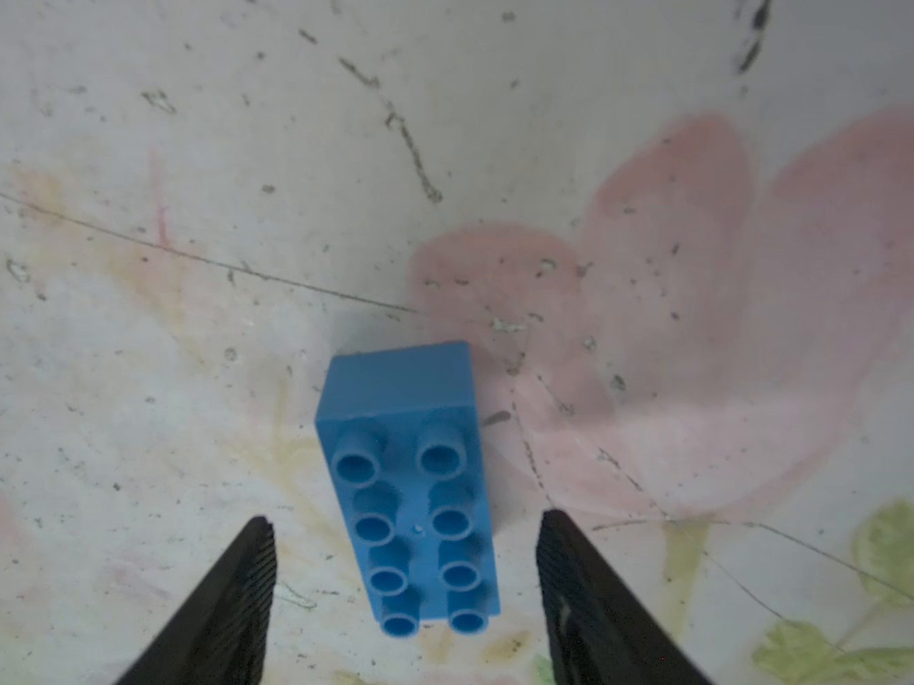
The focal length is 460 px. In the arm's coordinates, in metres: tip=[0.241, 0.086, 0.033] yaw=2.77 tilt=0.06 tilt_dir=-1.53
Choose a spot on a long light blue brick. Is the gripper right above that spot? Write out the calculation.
Long light blue brick: at (411, 488)
Spot straight below the gripper: (405, 527)
Gap right in the picture ≈ 0.001 m
Gap up in the picture ≈ 0.010 m
Picture right, in the arm's axes = (cos(yaw), sin(yaw)) = (cos(2.77), sin(2.77)) = (-0.932, 0.363)
Picture up, in the arm's axes = (-sin(yaw), cos(yaw)) = (-0.363, -0.932)
Move = gap right * picture right + gap up * picture up = 0.001 * (-0.932, 0.363) + 0.010 * (-0.363, -0.932) = (-0.005, -0.009) m
Target = tip + move = (0.241, 0.086) + (-0.005, -0.009) = (0.236, 0.077) m
Distance to move = sqrt((-0.005)^2 + (-0.009)^2) = 0.010 m
Lined up (within 0.02 m)? 0.010 < 0.02, so yes
